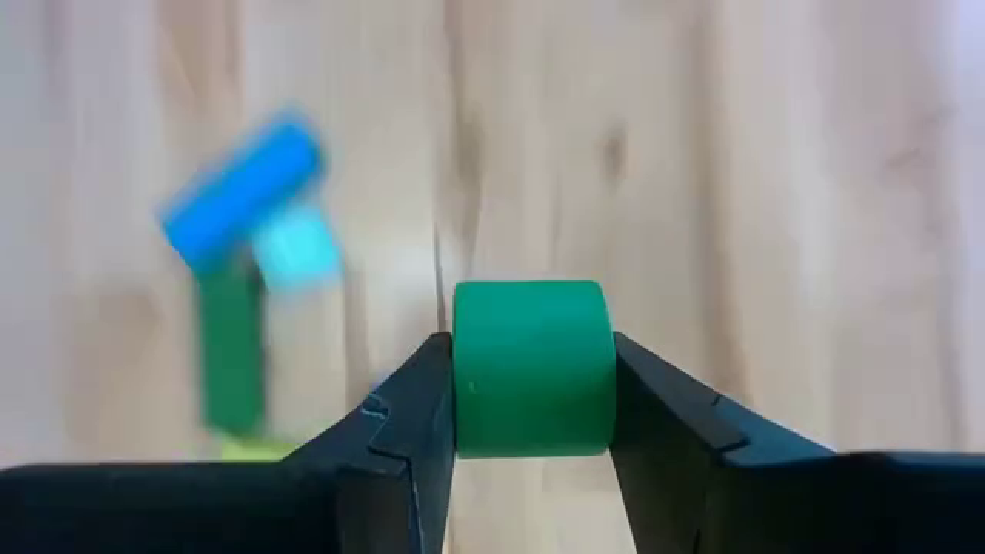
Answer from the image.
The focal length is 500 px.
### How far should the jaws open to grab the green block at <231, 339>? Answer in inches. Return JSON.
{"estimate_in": 1.0}

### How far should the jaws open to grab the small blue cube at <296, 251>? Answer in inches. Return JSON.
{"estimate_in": 1.3}

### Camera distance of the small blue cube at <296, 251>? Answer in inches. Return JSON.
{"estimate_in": 8.6}

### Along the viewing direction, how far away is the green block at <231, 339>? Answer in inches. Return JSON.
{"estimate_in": 8.8}

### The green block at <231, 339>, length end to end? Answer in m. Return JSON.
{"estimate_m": 0.077}

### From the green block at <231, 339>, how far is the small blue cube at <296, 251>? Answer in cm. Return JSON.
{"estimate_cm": 5.0}

